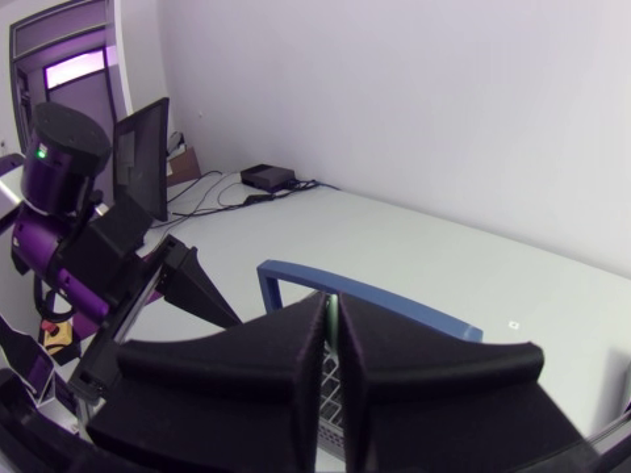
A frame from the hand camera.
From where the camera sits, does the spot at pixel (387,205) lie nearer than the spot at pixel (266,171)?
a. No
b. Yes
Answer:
b. Yes
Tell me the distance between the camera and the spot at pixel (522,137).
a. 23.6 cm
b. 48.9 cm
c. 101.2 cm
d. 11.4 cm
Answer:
b. 48.9 cm
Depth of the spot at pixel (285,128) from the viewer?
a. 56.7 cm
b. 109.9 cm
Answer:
b. 109.9 cm
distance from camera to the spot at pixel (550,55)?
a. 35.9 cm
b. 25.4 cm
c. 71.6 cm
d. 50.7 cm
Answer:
a. 35.9 cm
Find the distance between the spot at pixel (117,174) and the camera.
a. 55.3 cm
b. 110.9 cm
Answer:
b. 110.9 cm
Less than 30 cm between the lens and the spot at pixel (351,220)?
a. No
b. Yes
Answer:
a. No
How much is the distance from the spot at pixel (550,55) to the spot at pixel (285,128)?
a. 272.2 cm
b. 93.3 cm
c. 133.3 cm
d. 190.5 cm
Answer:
b. 93.3 cm
